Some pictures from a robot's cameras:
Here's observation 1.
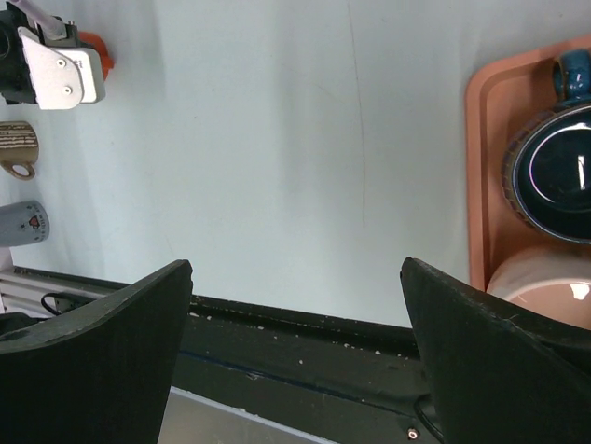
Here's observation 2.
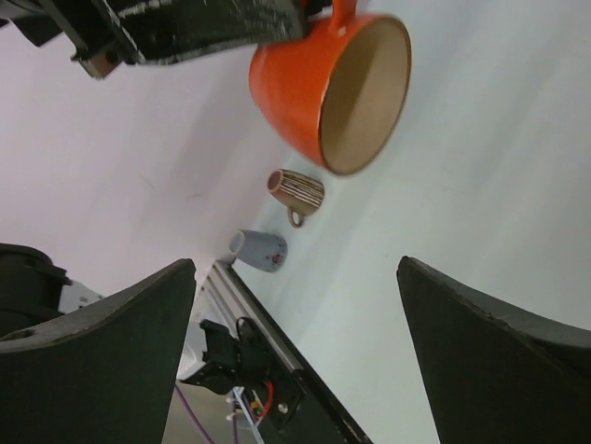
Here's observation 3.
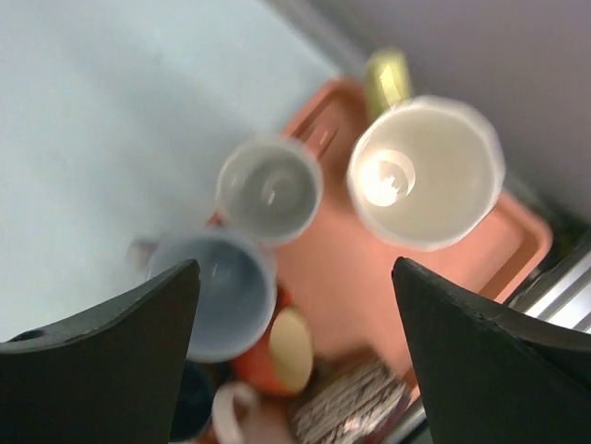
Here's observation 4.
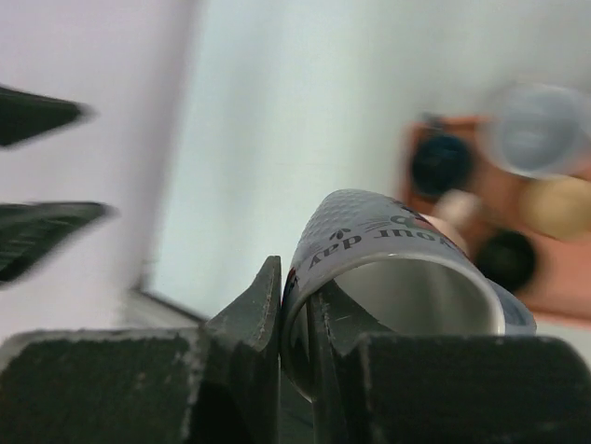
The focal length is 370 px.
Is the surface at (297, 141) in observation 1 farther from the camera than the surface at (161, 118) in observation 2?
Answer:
No.
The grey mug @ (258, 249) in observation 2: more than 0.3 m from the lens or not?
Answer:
Yes.
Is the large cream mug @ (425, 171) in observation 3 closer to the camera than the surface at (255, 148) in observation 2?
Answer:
Yes.
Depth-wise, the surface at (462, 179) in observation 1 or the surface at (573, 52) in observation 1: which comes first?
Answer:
surface at (573, 52) in observation 1
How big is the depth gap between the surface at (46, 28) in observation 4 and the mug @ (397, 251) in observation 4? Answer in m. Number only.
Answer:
0.496
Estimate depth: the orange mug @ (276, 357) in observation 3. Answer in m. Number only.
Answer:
0.270
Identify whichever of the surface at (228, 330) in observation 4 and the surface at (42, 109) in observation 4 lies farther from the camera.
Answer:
surface at (42, 109) in observation 4
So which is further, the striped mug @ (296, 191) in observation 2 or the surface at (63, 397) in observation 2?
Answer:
striped mug @ (296, 191) in observation 2
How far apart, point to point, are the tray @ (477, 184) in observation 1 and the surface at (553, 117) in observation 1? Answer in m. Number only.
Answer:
0.066
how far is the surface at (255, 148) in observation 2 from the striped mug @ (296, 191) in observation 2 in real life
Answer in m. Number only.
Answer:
0.231
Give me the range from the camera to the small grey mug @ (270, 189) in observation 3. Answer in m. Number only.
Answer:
0.289
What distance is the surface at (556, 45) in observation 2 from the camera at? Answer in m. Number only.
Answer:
0.413
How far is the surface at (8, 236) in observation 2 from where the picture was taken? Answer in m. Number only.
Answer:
0.627
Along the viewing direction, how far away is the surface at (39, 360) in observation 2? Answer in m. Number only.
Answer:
0.061
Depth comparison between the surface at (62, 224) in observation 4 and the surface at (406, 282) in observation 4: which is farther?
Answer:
surface at (62, 224) in observation 4
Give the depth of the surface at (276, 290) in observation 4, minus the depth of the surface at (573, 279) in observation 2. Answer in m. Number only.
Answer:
-0.222
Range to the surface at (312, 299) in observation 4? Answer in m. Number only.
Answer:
0.100
